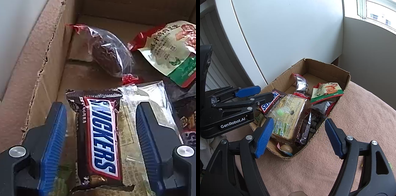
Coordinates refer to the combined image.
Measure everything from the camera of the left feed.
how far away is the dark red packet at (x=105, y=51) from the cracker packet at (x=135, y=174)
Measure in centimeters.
11.3 centimetres

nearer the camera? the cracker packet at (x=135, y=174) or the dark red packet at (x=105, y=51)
The cracker packet

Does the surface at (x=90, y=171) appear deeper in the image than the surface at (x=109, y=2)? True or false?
False

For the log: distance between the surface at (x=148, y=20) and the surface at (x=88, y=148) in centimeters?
20.7 centimetres

